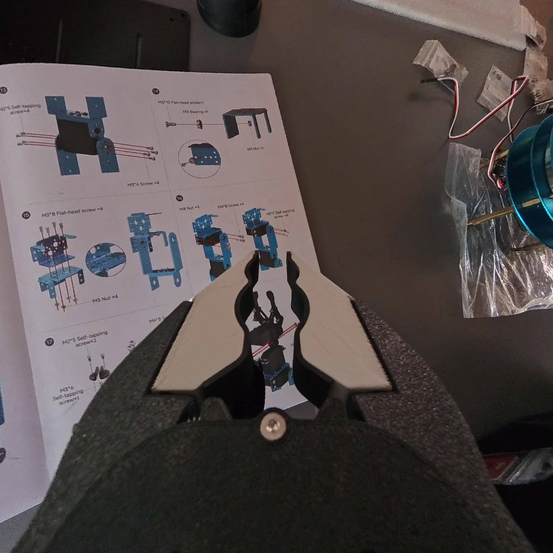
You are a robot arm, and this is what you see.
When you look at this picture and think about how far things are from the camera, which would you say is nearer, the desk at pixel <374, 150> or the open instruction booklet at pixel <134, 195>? the open instruction booklet
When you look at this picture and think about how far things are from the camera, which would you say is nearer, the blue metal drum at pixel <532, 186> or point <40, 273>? point <40, 273>
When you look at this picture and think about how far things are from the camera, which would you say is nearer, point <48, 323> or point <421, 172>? point <48, 323>
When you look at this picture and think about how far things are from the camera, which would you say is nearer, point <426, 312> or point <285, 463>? point <285, 463>
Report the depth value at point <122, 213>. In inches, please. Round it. ~7 inches
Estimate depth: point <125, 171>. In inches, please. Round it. ~7 inches
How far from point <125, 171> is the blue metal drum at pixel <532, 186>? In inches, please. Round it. ~12 inches
